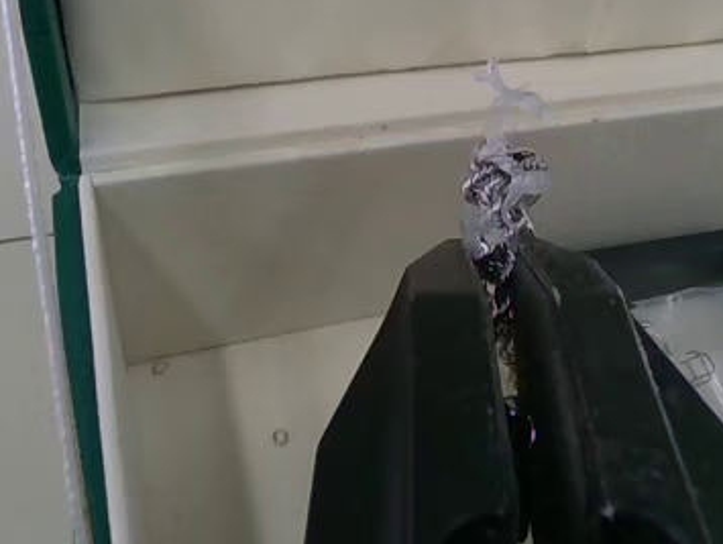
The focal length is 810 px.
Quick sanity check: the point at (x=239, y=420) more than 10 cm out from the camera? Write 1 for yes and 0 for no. 1
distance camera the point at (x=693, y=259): 18.4 cm.
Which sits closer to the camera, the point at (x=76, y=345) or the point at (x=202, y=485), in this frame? The point at (x=76, y=345).
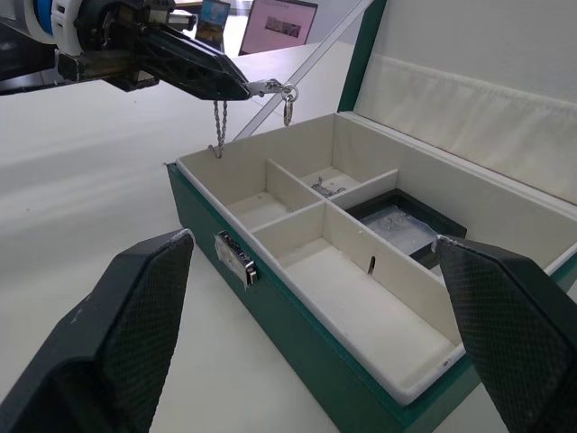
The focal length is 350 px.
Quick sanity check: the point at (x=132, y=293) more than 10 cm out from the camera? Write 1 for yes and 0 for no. 0
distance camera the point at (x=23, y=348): 20.5 cm.
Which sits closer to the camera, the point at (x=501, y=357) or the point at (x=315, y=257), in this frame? The point at (x=501, y=357).
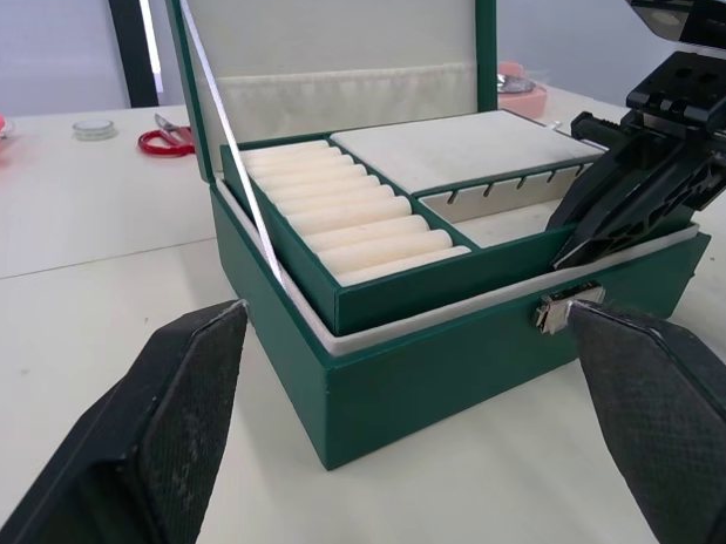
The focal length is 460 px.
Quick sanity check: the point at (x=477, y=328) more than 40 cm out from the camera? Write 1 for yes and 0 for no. 0
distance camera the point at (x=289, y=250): 18.4 cm.
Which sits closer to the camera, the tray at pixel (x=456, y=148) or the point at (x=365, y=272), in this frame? The point at (x=365, y=272).
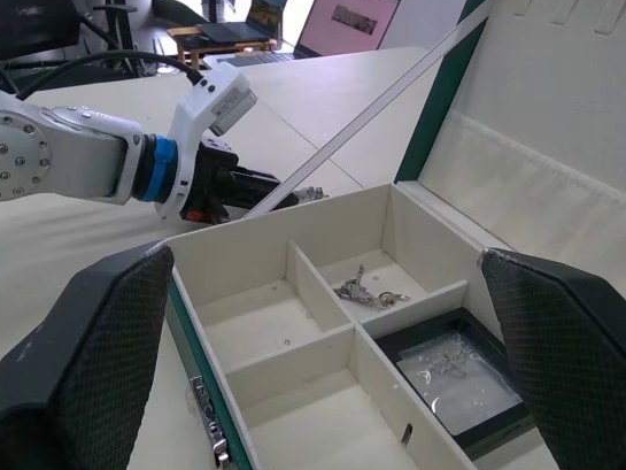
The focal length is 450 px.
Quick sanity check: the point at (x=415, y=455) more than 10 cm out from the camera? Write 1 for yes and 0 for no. 1
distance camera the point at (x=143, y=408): 8.0 cm.
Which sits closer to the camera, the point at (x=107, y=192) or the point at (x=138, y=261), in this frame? The point at (x=138, y=261).
